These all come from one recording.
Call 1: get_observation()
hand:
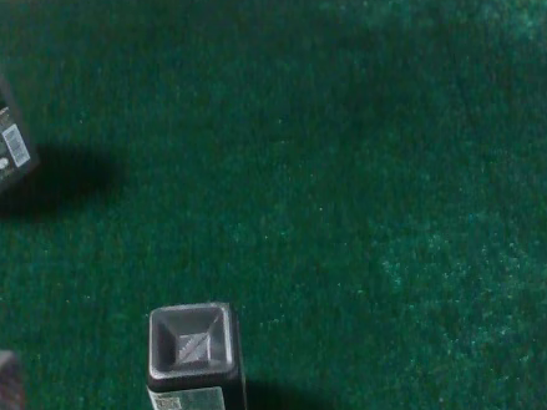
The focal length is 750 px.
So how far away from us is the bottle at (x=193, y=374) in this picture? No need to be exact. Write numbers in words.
thirty-three centimetres
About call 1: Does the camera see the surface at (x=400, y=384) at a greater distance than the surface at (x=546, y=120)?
no
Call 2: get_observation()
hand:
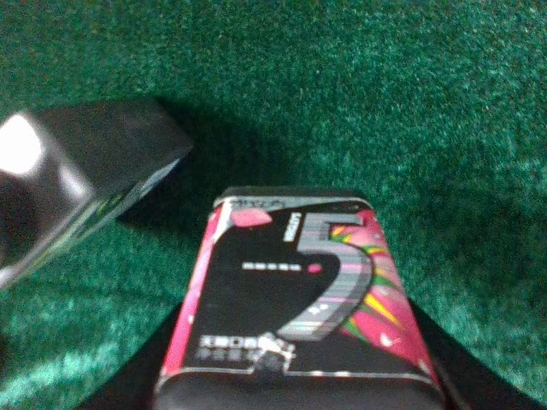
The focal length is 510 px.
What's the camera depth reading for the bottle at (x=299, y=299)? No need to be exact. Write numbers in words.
nine centimetres
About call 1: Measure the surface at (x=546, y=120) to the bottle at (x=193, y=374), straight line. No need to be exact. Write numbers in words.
thirty-four centimetres
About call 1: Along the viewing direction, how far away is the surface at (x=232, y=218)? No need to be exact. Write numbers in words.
forty-eight centimetres
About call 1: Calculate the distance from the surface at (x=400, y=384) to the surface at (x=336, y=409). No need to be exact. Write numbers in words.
four centimetres
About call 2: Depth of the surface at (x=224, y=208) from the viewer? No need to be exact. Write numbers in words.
twelve centimetres
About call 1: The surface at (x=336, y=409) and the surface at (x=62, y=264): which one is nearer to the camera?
the surface at (x=336, y=409)
